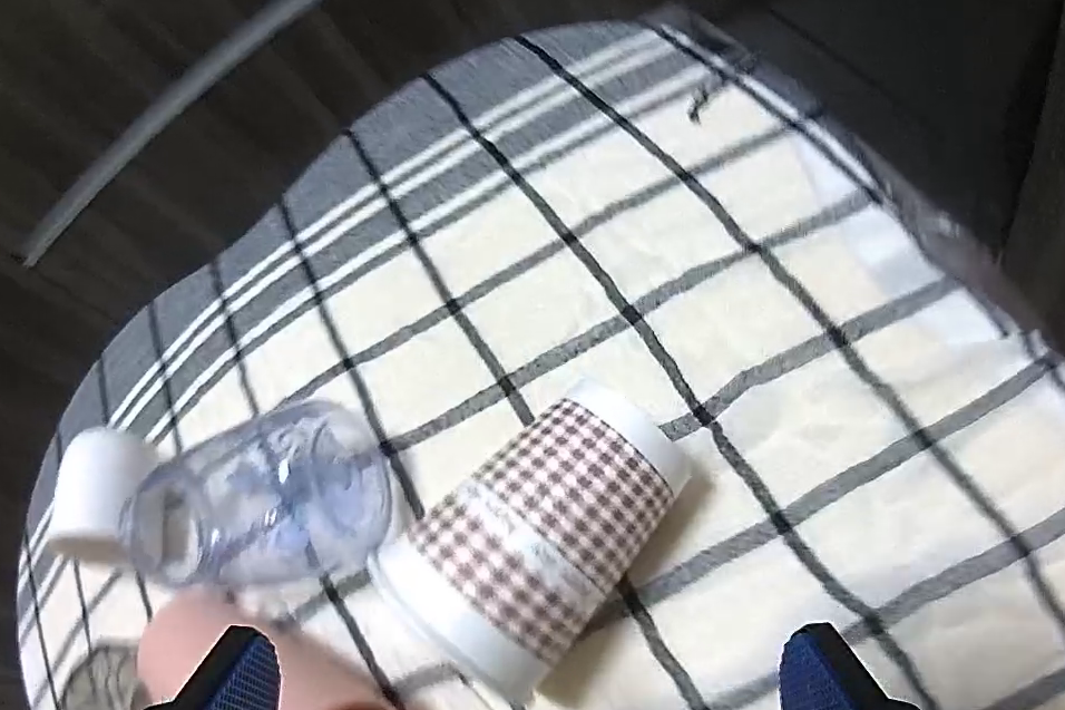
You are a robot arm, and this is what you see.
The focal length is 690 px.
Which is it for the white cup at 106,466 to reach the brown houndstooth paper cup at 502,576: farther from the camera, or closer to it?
Closer.
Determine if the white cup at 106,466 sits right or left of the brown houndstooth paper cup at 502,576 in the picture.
Left.
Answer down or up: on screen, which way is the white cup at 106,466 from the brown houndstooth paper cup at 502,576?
Up.
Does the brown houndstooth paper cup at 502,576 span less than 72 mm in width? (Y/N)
Y.
